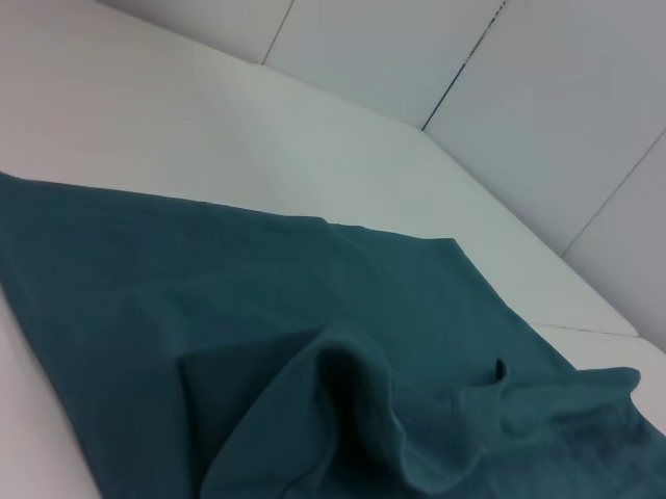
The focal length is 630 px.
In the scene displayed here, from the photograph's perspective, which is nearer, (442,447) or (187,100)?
(442,447)

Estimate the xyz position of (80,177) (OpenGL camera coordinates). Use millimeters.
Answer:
(-179, 56, -467)

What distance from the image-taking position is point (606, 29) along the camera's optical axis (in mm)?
1018

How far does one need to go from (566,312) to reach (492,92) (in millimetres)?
518

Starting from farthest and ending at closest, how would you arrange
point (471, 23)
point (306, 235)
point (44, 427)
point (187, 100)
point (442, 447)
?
point (471, 23)
point (187, 100)
point (306, 235)
point (442, 447)
point (44, 427)

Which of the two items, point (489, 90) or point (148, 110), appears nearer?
point (148, 110)

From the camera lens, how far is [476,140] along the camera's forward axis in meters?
1.19

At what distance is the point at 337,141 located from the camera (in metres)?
0.89

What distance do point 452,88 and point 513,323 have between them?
68.9 centimetres

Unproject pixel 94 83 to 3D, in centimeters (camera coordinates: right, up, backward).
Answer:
(-22.4, 16.5, -61.8)

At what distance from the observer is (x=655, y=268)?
3.039ft

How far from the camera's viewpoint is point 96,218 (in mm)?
432

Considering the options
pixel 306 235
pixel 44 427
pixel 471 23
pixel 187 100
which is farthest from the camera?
pixel 471 23

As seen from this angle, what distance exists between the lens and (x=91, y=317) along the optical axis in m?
0.35

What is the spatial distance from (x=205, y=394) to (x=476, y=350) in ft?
1.04

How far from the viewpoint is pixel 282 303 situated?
1.523ft

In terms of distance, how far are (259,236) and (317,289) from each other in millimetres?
70

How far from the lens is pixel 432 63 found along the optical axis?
46.17 inches

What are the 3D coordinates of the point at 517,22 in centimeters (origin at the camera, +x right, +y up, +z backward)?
(34.0, 41.2, -113.6)

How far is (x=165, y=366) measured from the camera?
1.138 ft

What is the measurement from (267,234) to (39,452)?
0.30m

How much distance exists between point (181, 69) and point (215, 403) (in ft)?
1.93

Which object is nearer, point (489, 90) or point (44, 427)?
point (44, 427)
